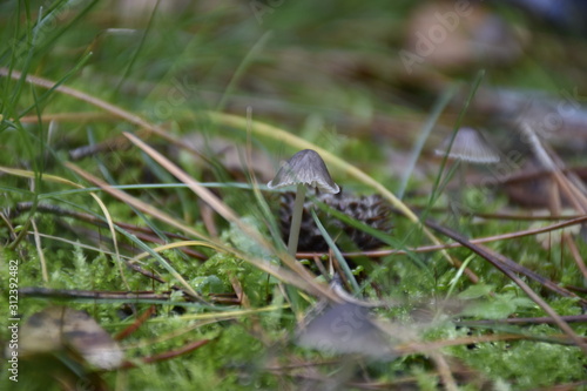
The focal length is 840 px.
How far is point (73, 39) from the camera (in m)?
0.467
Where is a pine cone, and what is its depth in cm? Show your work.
Location: (334, 226)
Edges: (279, 222), (389, 217)
Apparent size = √((389 − 279)² + (222 − 217)²) = 110 px
True size ≈ 4.6 cm
Depth = focal length × true size ÷ apparent size = 840 × 4.6 ÷ 110 = 35.1 cm
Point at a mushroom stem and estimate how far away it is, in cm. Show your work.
Location: (296, 220)
Edges: (291, 255), (301, 183)
Apparent size = √((301 − 291)² + (255 − 183)²) = 73 px
True size ≈ 2.7 cm
Depth = focal length × true size ÷ apparent size = 840 × 2.7 ÷ 73 = 31.1 cm
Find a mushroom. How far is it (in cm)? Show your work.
Location: (302, 179)
Edges: (289, 253), (310, 149)
Apparent size = √((310 − 289)² + (253 − 149)²) = 106 px
True size ≈ 3.8 cm
Depth = focal length × true size ÷ apparent size = 840 × 3.8 ÷ 106 = 30.1 cm
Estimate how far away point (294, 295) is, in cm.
30.0
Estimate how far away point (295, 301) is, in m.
0.297
